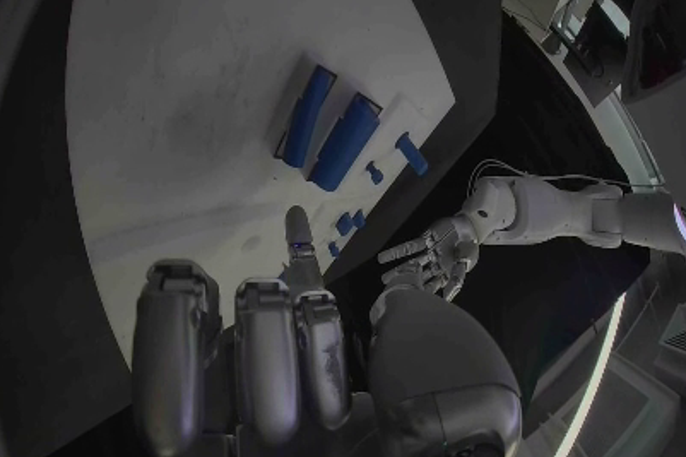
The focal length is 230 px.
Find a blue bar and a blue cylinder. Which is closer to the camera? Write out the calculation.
Blue bar: at (320, 83), depth ≈ 12.1 cm
Blue cylinder: at (349, 136), depth ≈ 16.8 cm
Compare the depths: 12.1 < 16.8
Closer: blue bar
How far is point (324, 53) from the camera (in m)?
0.134
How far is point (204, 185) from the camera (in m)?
0.141
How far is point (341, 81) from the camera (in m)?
0.161
